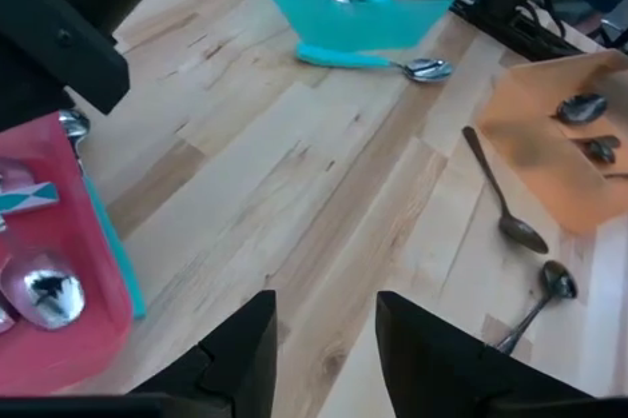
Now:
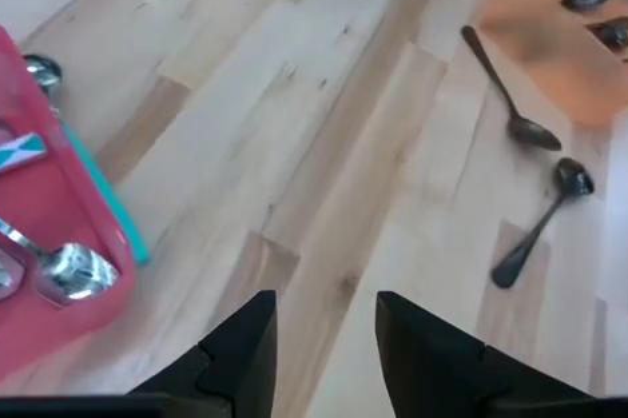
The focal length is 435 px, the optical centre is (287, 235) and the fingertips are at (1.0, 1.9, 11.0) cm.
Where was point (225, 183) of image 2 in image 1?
[227, 248]
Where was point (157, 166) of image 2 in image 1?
[165, 224]
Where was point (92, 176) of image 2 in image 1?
[102, 227]
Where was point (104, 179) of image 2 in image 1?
[113, 230]
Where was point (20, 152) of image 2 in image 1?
[33, 199]
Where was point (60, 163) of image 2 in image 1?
[74, 211]
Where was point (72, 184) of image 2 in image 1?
[82, 232]
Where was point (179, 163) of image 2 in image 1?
[186, 224]
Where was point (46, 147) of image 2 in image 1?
[59, 196]
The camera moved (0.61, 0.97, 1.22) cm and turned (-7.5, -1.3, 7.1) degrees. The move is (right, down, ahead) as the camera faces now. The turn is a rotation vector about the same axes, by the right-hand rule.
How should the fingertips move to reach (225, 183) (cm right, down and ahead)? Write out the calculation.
In image 1: (227, 248)
Lens distortion: small
With the camera's turn undone = (227, 248) rotated by (7.5, 1.3, -7.1) degrees = (235, 198)
Shift in y = 198 - 183 = 15 px
Pixels from centre = 198 - 235 = -37 px
Depth = (focal length × move down - pixels from centre × move ahead) / shift = (435 × 0.97 - (-37) × 1.22) / 15 = (421.95 - (-45.14)) / 15 = 467.09 / 15 = 31.1 cm
Right of the camera = (x - centre x) × depth / focal length = (225 - 287) × 31.1 / 435 = -4.4 cm
Down from the camera = (y - centre y) × depth / focal length = (183 - 235) × 31.1 / 435 = -3.7 cm
From the fingertips = (right, down, depth) - fingertips = (-4.4, -3.7, 31.1) - (1.0, 1.9, 11.0) = (-5.4, -5.6, 20.1) cm
If I closed now, would that point be between the fingertips? no
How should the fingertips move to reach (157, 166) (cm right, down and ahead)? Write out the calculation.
In image 1: (165, 224)
Lens distortion: small
With the camera's turn undone = (165, 224) rotated by (7.5, 1.3, -7.1) degrees = (170, 182)
Shift in y = 182 - 166 = 16 px
Pixels from centre = 182 - 235 = -53 px
Depth = (focal length × move down - pixels from centre × move ahead) / shift = (435 × 0.97 - (-53) × 1.22) / 16 = (421.95 - (-64.66)) / 16 = 486.61 / 16 = 30.4 cm
Right of the camera = (x - centre x) × depth / focal length = (157 - 287) × 30.4 / 435 = -9.1 cm
Down from the camera = (y - centre y) × depth / focal length = (166 - 235) × 30.4 / 435 = -4.8 cm
From the fingertips = (right, down, depth) - fingertips = (-9.1, -4.8, 30.4) - (1.0, 1.9, 11.0) = (-10.1, -6.7, 19.4) cm
If I closed now, would that point be between the fingertips? no
